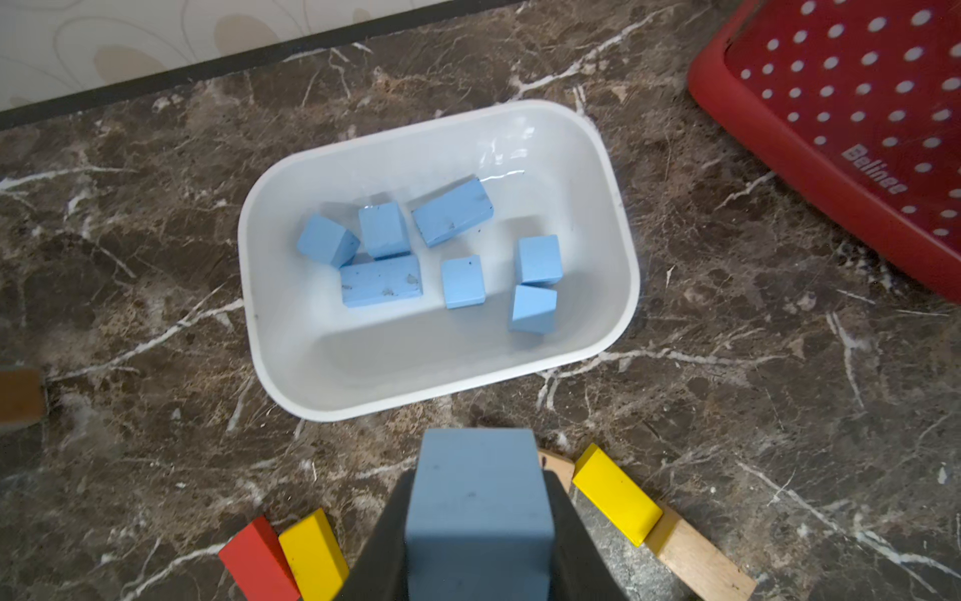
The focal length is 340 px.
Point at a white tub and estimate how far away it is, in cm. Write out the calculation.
Position in the image: (291, 364)
Endpoints: (244, 305), (624, 211)
Apparent span = √((624 − 244)² + (305 − 211)²) = 391 px
Actual span ≈ 24.4 cm
Distance from the camera = focal length × actual span ÷ apparent span = 340 × 24.4 ÷ 391 = 21.2 cm
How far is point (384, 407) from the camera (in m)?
0.200
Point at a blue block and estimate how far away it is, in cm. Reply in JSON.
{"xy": [476, 484], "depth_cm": 7.6}
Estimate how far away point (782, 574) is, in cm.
24.3
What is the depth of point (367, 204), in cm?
27.9
